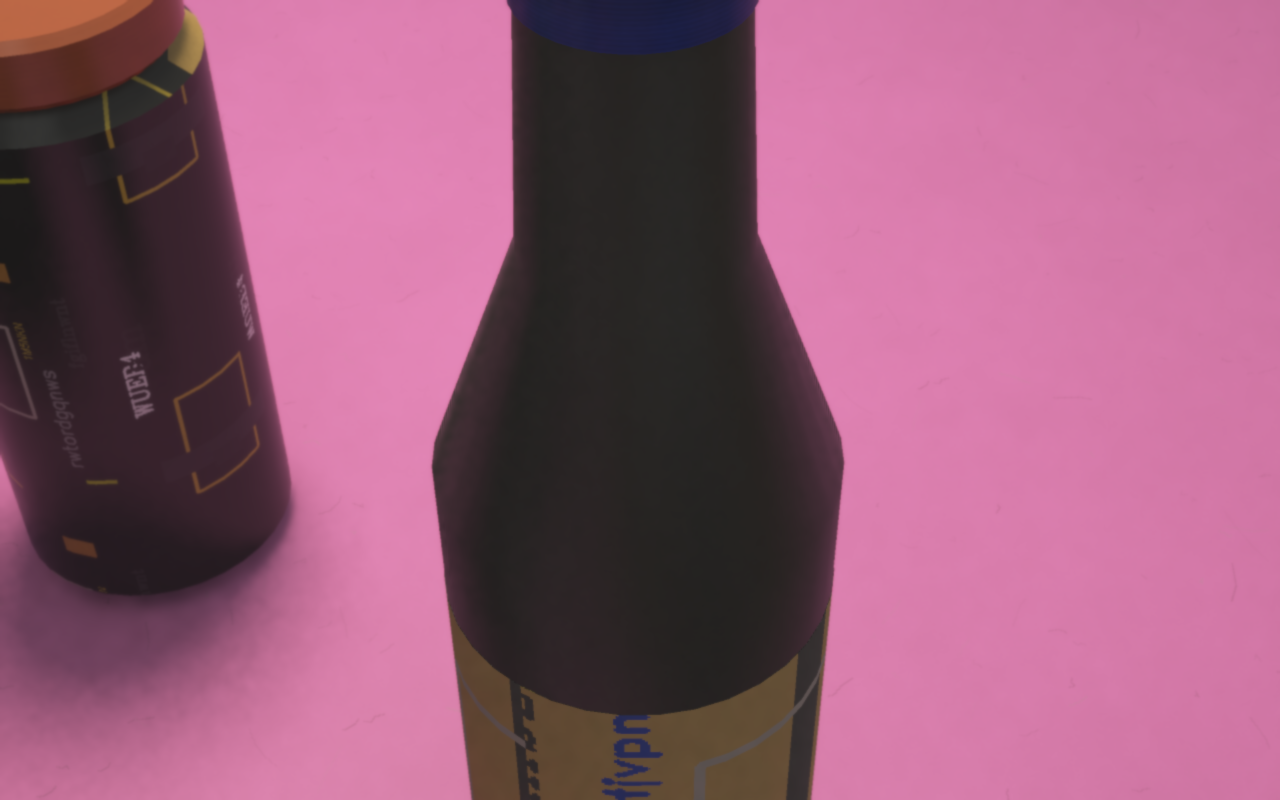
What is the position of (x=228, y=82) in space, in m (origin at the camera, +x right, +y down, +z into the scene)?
(-0.136, -0.105, 0.586)

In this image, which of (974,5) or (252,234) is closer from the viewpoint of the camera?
(252,234)

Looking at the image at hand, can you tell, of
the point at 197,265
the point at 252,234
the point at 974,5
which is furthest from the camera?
the point at 974,5

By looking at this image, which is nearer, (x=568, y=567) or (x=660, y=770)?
(x=568, y=567)

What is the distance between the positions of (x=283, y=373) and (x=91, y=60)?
0.163m

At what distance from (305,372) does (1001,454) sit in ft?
0.610

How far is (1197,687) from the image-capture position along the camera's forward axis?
399mm

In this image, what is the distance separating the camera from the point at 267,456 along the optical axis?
416 millimetres

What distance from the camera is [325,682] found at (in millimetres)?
402

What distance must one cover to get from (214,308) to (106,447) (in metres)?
0.039

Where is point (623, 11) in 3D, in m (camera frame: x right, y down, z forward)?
(-0.002, -0.042, 0.192)

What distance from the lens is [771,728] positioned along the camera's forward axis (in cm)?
26.6

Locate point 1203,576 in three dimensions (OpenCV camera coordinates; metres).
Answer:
(0.135, 0.042, 0.424)

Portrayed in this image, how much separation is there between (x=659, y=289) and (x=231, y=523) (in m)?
0.221

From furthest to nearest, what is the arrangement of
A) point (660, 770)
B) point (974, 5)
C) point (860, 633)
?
point (974, 5), point (860, 633), point (660, 770)

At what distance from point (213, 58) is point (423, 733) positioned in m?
0.295

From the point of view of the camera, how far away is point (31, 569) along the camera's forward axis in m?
0.428

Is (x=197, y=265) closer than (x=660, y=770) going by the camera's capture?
No

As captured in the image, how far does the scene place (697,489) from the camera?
231mm

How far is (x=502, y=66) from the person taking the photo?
59.2 cm

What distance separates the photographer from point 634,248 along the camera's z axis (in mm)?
214

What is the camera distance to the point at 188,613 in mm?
417

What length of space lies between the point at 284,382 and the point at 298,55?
0.544ft
